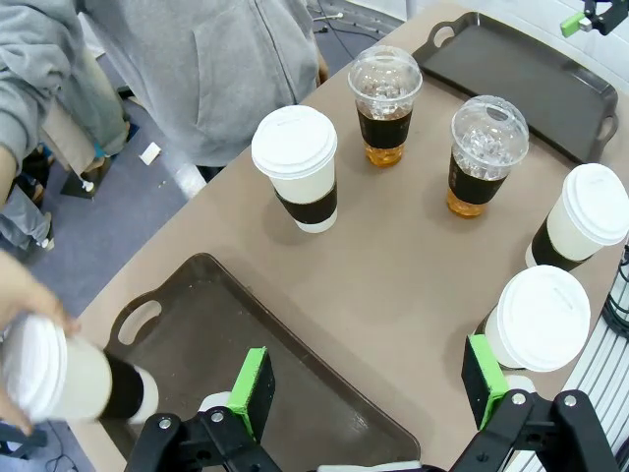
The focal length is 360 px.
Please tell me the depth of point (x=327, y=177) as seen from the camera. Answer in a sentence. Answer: Measured from the camera, point (x=327, y=177) is 39 cm away.
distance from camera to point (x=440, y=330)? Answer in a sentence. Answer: Seen from the camera, point (x=440, y=330) lies at a depth of 41 cm.
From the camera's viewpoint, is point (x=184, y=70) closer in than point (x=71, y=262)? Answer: Yep
